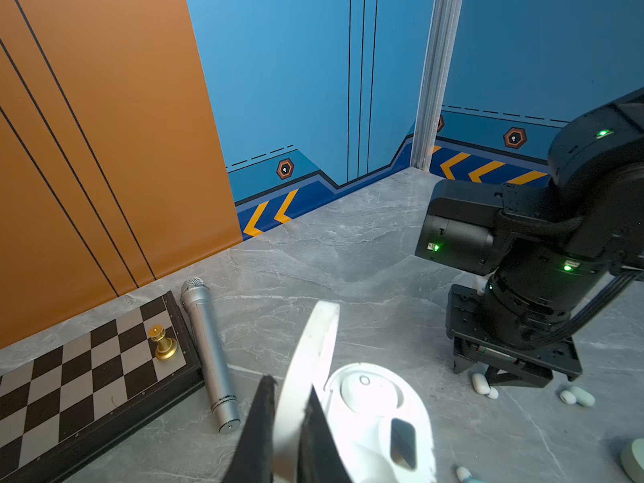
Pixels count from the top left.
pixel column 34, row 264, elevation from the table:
10.4 cm.
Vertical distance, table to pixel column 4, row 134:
28.6 cm.
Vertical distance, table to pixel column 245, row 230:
0.0 cm.
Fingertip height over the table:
25.3 cm.
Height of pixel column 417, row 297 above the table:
0.0 cm.
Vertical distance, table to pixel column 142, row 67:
33.0 cm.
